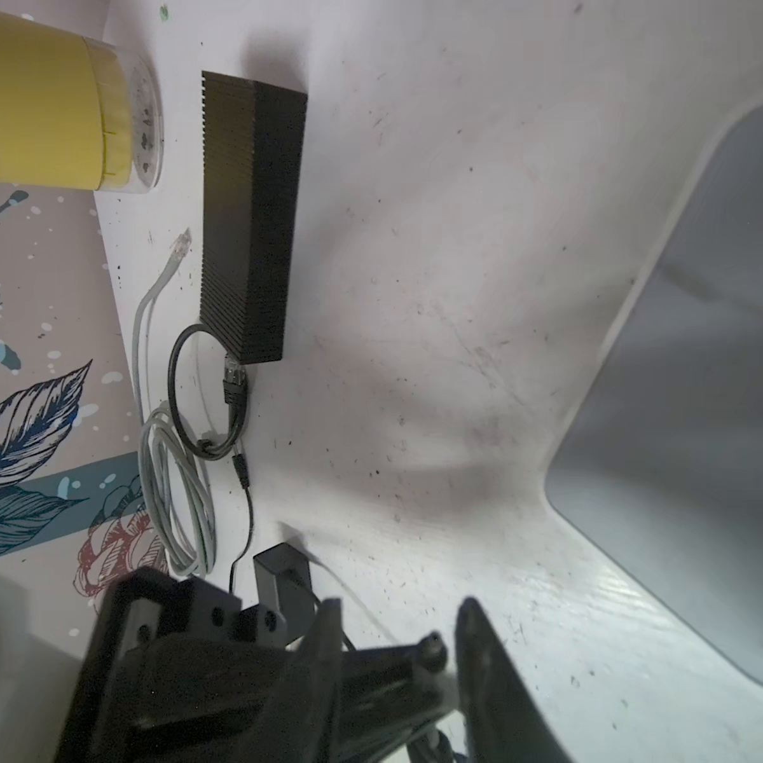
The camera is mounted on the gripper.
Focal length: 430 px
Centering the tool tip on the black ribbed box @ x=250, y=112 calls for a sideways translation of 6.9 cm to the left.
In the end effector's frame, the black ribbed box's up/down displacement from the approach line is 10.0 cm up.
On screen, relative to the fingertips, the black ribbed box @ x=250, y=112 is higher.
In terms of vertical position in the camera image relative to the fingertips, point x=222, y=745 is further down.
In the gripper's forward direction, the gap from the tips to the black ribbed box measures 17.2 cm.
